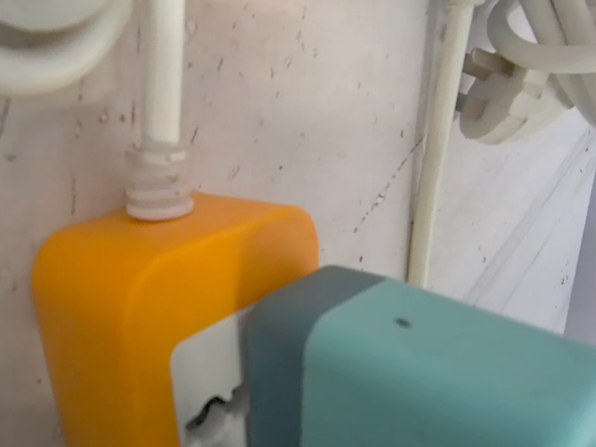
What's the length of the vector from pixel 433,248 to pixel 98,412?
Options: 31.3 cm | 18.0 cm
18.0 cm
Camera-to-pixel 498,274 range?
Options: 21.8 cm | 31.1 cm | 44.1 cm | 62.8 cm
31.1 cm
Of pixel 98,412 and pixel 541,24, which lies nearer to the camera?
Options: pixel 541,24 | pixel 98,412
pixel 98,412
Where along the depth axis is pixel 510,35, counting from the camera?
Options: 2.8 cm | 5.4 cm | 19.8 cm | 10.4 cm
19.8 cm
